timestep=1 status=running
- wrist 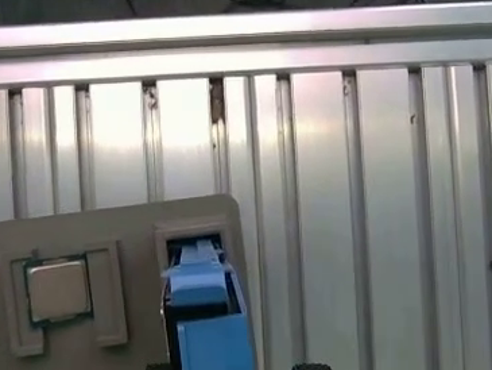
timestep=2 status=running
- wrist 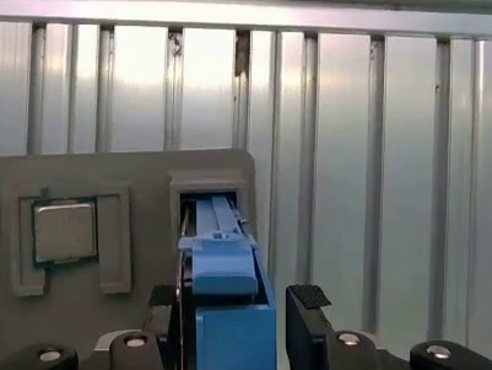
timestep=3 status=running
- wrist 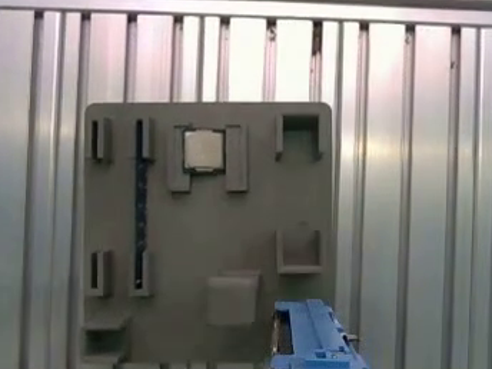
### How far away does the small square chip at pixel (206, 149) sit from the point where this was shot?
Roughly 46.9 centimetres.

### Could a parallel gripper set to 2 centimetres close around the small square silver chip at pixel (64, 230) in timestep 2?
no

